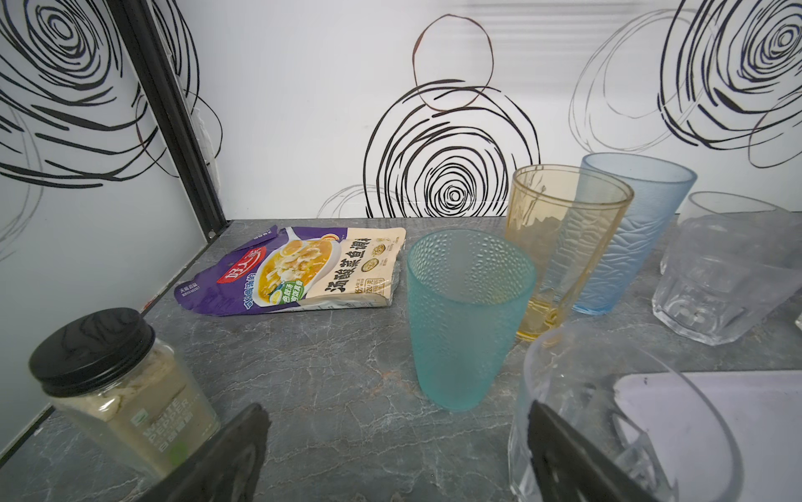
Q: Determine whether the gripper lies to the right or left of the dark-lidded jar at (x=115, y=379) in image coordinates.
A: Right.
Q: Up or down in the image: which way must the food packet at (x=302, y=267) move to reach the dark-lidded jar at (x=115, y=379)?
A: Down.
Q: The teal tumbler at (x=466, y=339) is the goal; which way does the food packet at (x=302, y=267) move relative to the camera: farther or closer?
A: Closer.
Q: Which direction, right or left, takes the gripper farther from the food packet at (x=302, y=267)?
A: Right.
